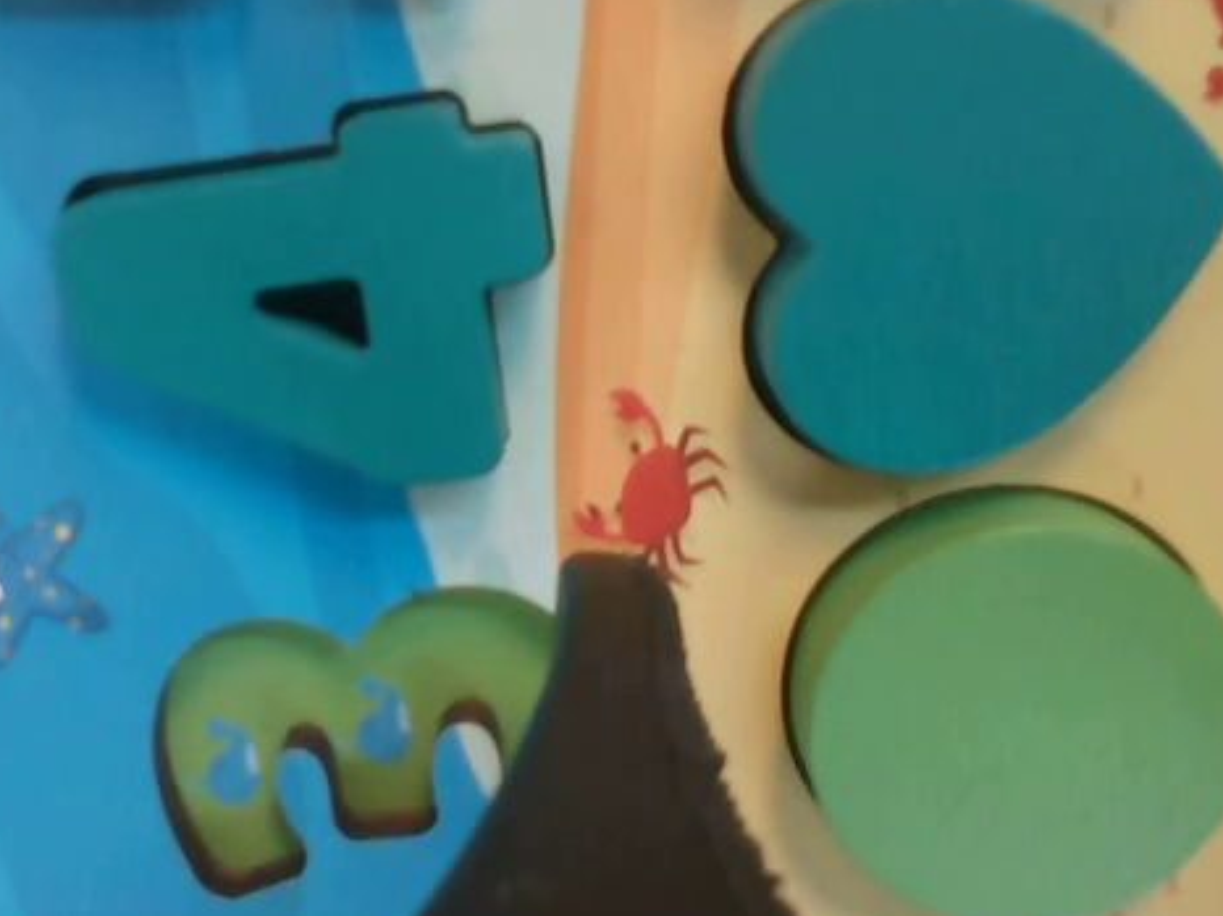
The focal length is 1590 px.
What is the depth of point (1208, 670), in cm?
12.5
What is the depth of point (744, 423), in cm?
13.0
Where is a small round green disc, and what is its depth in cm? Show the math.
Location: (1024, 715)
Endpoints: (858, 549), (1175, 867)
Size in pixels = √((1175 - 858)² + (867 - 549)²) = 449 px
Real size ≈ 3.5 cm
Distance from the camera = focal length × real size / size in pixels = 1590 × 3.5 / 449 = 12.4 cm
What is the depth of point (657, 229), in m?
0.127
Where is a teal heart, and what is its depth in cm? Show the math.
Location: (990, 203)
Endpoints: (758, 384), (1099, 43)
Size in pixels = √((1099 - 758)² + (384 - 43)²) = 482 px
Real size ≈ 3.5 cm
Distance from the camera = focal length × real size / size in pixels = 1590 × 3.5 / 482 = 11.5 cm
